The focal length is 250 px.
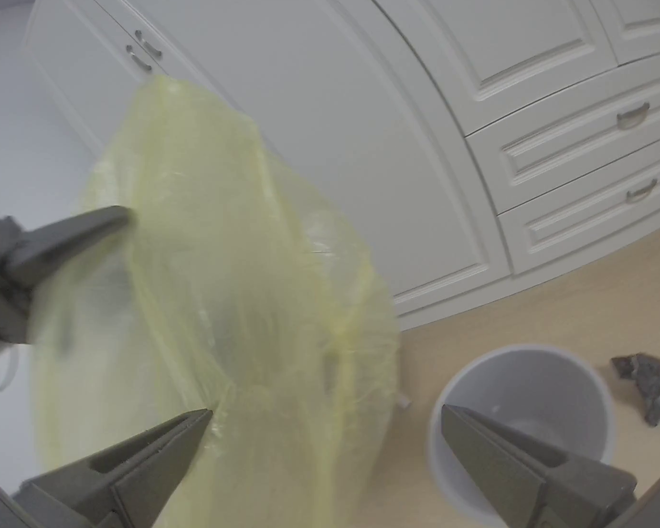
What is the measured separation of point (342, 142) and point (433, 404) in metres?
0.620

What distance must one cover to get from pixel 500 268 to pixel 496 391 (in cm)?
34.3

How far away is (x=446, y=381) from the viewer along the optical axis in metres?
0.537

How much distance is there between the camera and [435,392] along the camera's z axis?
532 mm

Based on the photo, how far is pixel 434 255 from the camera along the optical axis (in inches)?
22.57

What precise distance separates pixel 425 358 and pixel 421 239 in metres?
0.331

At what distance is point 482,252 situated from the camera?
0.538 metres

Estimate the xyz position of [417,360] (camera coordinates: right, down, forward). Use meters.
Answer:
(0.252, 0.270, 0.649)

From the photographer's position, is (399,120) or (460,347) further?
(460,347)

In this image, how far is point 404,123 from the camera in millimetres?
421

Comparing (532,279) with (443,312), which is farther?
(443,312)

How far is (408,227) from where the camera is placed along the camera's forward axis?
54.6 centimetres

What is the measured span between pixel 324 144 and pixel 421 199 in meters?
0.229

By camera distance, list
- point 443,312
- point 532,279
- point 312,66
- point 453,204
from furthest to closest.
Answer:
1. point 443,312
2. point 532,279
3. point 453,204
4. point 312,66

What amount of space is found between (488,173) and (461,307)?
385mm

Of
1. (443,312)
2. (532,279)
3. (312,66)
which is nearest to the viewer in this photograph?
(312,66)

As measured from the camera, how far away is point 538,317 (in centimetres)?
49.4

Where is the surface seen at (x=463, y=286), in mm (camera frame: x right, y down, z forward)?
(355, 55, 609)

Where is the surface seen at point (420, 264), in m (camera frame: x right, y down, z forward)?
(0.228, -0.001, 0.598)

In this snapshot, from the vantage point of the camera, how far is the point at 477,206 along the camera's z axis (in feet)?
1.572

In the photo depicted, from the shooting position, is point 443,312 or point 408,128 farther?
point 443,312

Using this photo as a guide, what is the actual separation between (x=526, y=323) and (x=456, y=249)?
10.45 inches

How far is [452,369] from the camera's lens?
556mm
